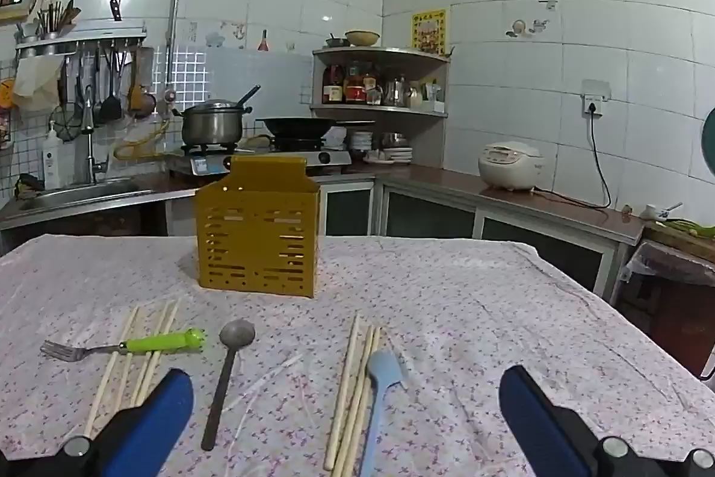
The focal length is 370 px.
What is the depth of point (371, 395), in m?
0.30
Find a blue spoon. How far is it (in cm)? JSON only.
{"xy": [384, 368], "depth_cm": 32.1}
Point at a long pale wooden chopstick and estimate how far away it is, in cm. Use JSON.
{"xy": [354, 330], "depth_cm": 38.8}
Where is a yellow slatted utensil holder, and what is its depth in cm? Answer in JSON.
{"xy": [257, 219], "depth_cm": 43.7}
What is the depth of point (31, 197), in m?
1.00
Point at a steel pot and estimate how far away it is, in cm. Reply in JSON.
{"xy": [214, 121], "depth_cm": 126.2}
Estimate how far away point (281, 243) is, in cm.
44.8
